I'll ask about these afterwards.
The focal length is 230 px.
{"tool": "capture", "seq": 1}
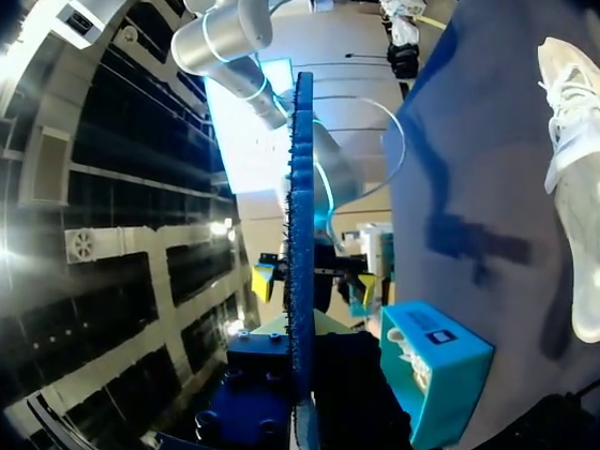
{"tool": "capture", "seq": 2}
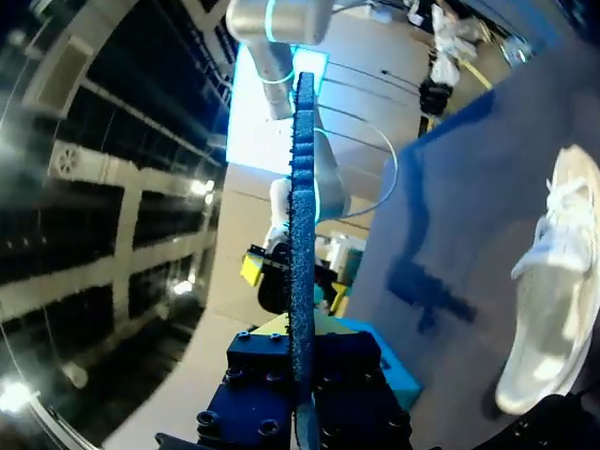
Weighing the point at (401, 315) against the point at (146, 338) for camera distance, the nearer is the point at (401, 315).
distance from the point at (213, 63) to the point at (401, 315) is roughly 6.57 m
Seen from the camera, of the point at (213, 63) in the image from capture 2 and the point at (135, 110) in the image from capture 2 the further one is the point at (213, 63) in the image from capture 2.
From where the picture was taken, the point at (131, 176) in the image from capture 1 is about 3.38 m away.
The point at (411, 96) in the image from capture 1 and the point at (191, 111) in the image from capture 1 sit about 5.80 m from each other.
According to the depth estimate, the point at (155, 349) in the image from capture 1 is 3.45 m from the camera.
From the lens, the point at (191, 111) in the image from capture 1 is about 4.77 m away.
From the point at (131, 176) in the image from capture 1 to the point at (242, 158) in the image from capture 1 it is 3.26 m.
